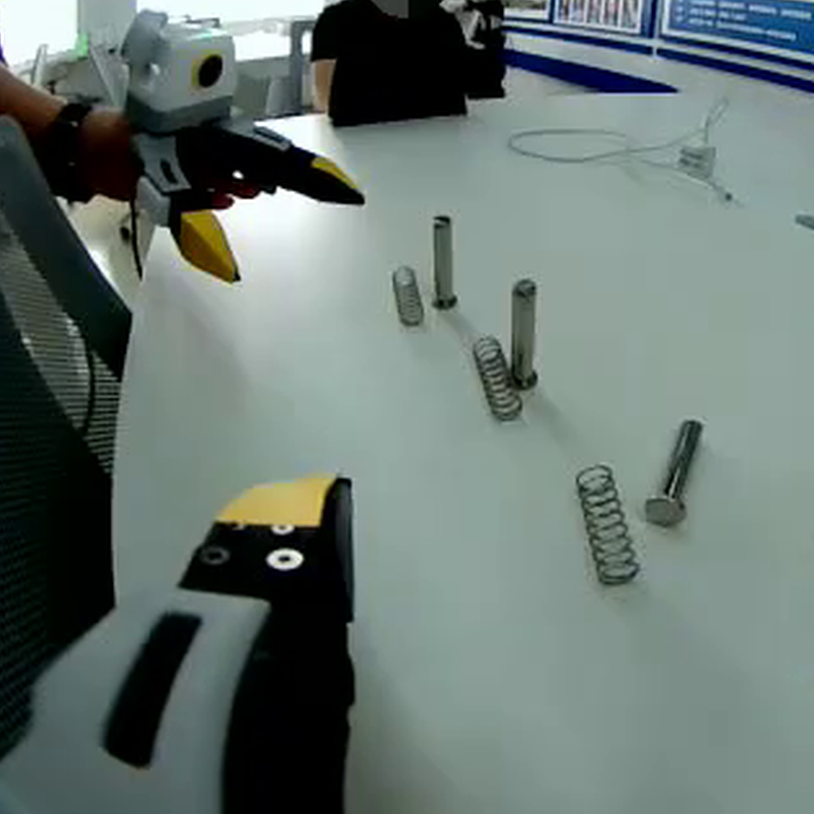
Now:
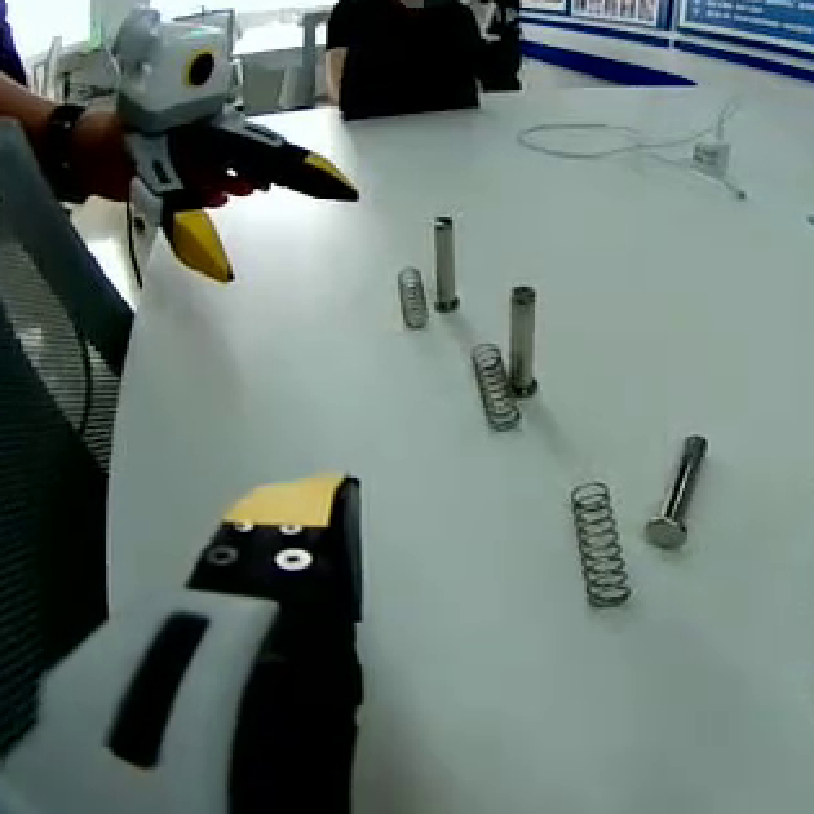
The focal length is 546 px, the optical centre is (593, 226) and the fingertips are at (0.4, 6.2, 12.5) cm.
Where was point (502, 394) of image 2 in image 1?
[504, 385]
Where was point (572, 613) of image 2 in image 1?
[577, 594]
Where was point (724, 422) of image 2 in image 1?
[719, 409]
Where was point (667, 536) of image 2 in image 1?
[666, 513]
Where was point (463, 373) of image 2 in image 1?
[465, 366]
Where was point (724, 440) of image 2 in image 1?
[716, 425]
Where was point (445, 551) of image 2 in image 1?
[452, 538]
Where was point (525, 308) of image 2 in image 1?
[526, 301]
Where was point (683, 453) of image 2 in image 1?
[680, 436]
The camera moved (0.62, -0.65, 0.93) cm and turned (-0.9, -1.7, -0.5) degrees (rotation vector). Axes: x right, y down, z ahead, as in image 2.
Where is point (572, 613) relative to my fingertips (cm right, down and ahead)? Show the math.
In image 1: (577, 594)
Lens distortion: too large to triangulate
Depth by eye ~ 15.6 cm
Right of the camera ~ -0.7 cm
Down from the camera ~ 13.6 cm
Offset = (right, down, depth) - fingertips = (-0.7, 13.6, 15.6) - (0.4, 6.2, 12.5) = (-1.1, 7.4, 3.1) cm
Between the fingers? no
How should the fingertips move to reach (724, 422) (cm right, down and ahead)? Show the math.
In image 1: (719, 409)
Lens distortion: too large to triangulate
Depth by eye ~ 25.6 cm
Right of the camera ~ 6.6 cm
Down from the camera ~ 9.8 cm
Offset = (right, down, depth) - fingertips = (6.6, 9.8, 25.6) - (0.4, 6.2, 12.5) = (6.2, 3.6, 13.1) cm
Between the fingers? no
